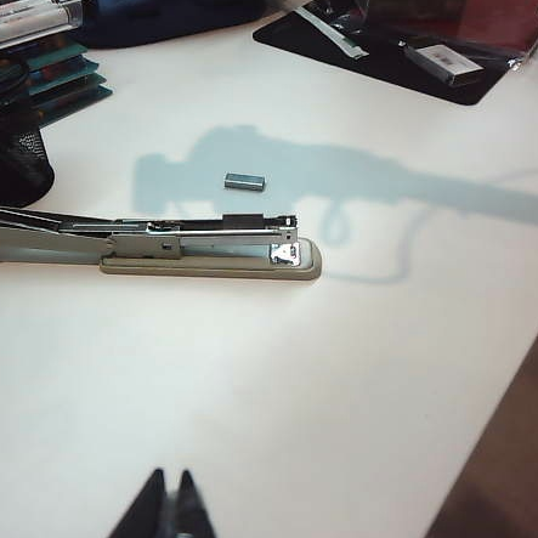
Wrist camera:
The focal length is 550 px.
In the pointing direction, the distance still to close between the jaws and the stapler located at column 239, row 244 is 28.7cm.
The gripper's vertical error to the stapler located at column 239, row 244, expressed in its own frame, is 9.4cm down.
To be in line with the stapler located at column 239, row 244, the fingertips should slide 1.8cm to the right.
